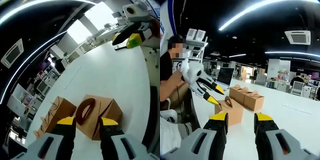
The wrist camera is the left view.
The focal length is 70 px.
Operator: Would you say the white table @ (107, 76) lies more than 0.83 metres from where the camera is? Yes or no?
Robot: No.
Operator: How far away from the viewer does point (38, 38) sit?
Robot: Somewhere near 2.89 metres.
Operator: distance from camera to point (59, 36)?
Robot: Approximately 4.64 metres.
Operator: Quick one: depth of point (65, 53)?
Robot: Somewhere near 4.58 metres.
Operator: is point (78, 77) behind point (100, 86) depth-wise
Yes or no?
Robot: Yes.
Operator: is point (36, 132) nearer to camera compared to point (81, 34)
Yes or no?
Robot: Yes.
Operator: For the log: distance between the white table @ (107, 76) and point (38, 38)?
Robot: It comes to 4.22 metres.
